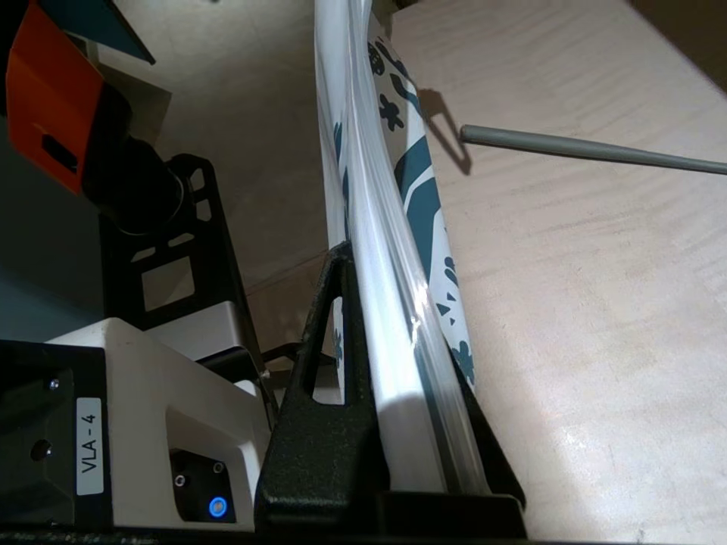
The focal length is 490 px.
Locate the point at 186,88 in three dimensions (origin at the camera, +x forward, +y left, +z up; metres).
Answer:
(1.680, 0.627, 0.650)

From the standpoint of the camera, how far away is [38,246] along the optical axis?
3.148ft

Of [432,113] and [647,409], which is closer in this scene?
[647,409]

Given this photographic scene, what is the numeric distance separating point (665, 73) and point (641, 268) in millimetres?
142

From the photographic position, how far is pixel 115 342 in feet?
0.768

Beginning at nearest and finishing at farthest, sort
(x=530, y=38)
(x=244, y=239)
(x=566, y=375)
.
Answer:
(x=566, y=375)
(x=530, y=38)
(x=244, y=239)

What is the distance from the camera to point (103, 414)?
8.03 inches

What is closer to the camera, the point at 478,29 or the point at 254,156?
the point at 478,29

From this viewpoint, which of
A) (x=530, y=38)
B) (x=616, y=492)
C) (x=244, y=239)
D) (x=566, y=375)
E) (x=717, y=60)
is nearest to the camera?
(x=616, y=492)

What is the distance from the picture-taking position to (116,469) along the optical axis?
19.8 centimetres

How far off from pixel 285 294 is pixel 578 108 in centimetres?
95.0

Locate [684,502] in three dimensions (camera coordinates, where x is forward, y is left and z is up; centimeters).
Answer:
(22.9, -14.1, -10.2)

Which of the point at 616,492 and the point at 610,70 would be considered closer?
the point at 616,492

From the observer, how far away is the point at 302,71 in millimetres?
1557

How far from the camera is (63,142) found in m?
0.414

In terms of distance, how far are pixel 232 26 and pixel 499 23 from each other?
166.3 cm

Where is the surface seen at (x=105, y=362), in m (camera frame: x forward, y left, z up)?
(0.219, 0.121, -0.042)

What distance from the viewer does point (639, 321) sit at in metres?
0.266

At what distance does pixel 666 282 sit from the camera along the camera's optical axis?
27.2cm

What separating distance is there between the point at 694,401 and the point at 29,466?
29.6 cm

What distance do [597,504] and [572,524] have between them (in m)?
0.015

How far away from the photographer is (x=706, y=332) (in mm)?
257

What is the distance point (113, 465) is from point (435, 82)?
324mm
